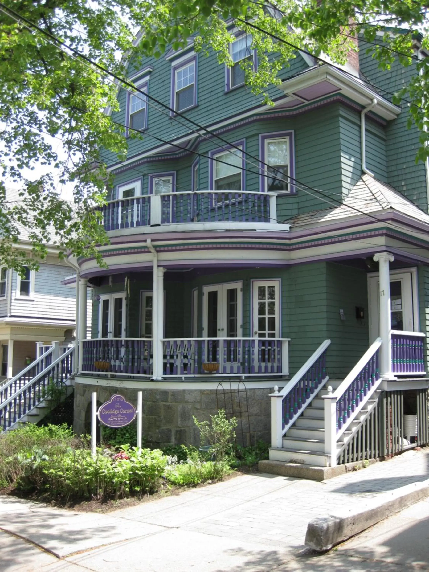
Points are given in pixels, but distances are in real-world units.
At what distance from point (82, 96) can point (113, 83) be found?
0.81 meters

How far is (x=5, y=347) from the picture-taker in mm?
27203

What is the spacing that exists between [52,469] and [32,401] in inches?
299

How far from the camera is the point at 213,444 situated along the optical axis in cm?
1128

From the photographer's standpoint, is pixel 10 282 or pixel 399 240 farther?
pixel 10 282

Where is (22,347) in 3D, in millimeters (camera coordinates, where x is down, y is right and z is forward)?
(2744, -8608, 26109)

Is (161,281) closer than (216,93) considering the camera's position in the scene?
Yes

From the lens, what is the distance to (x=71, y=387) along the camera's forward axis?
16766mm

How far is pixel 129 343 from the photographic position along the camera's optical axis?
13570 millimetres

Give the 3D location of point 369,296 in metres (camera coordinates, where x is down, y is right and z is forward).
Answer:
(0.25, 3.81, 14.34)

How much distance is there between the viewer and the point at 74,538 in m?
7.07

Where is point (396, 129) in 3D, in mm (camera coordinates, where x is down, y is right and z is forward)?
(-4113, 4795, 15352)

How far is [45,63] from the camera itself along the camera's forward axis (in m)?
11.6

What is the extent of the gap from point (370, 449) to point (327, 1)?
25.8 feet

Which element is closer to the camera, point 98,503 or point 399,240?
point 98,503

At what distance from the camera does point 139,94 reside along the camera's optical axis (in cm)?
2005

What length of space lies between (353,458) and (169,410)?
3.95 meters

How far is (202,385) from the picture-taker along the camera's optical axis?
12.5 m

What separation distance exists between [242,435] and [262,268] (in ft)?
13.3

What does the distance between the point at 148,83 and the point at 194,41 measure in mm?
6594

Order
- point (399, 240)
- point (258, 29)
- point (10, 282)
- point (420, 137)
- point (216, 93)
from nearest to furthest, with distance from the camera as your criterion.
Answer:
1. point (420, 137)
2. point (258, 29)
3. point (399, 240)
4. point (216, 93)
5. point (10, 282)

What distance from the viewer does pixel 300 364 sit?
13.4 metres

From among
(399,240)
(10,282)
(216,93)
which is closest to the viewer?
(399,240)
